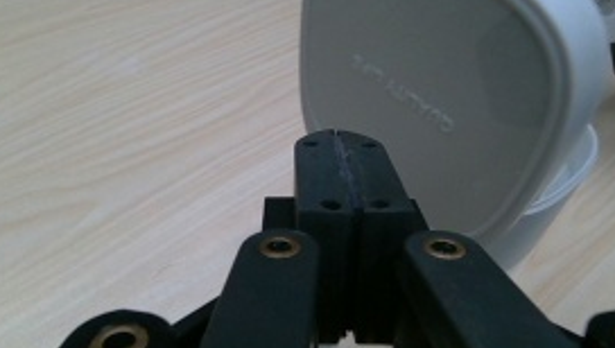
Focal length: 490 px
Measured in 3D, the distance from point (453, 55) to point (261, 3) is 0.335 m.
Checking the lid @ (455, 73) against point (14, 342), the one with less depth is the lid @ (455, 73).
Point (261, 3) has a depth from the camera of 0.424 m.
